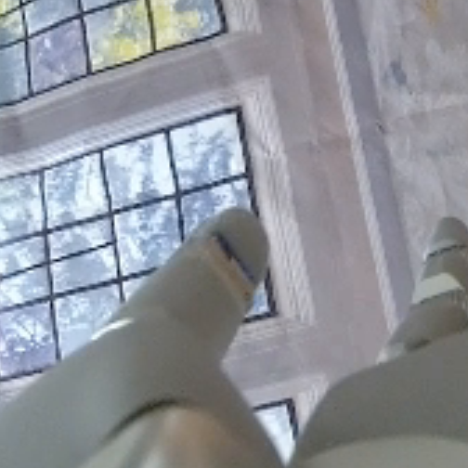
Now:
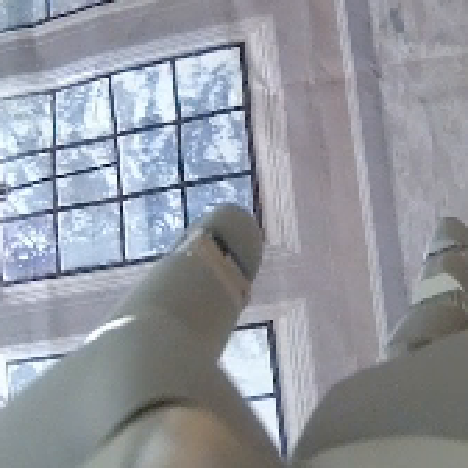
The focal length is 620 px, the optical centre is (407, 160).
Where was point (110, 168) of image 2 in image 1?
[106, 248]
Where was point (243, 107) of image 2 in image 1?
[245, 175]
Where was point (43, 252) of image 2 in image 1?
[41, 342]
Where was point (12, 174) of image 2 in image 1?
[2, 261]
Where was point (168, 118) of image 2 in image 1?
[166, 192]
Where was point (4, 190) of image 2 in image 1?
out of view
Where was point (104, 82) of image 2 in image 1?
[95, 157]
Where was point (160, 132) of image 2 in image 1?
[158, 207]
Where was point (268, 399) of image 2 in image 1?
out of view
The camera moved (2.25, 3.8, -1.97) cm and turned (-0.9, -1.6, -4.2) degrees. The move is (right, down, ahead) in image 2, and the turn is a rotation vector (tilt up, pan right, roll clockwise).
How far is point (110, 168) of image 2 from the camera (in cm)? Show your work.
Match in image 1: (106, 248)
Lens distortion: small, but non-square pixels can throw off triangulation
Depth by eye ~ 58.9 cm
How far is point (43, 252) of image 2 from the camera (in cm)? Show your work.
Match in image 1: (41, 342)
Lens distortion: small, but non-square pixels can throw off triangulation
Depth by eye ~ 59.4 cm
